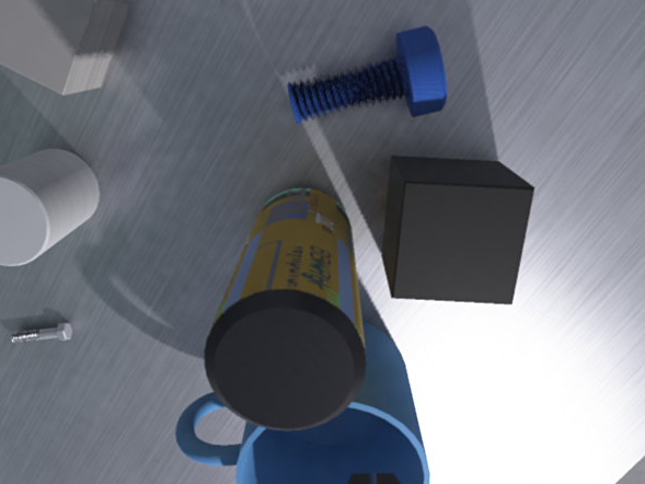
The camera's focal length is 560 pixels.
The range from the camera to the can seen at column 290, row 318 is 0.17 metres.
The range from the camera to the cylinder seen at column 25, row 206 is 0.24 metres.
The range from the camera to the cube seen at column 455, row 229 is 0.24 metres.
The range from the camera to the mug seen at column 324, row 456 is 0.34 metres.
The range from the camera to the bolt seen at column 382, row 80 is 0.25 metres.
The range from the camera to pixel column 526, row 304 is 0.32 metres.
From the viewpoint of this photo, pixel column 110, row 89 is 0.28 metres away.
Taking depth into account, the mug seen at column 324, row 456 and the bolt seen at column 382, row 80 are 0.22 metres apart.
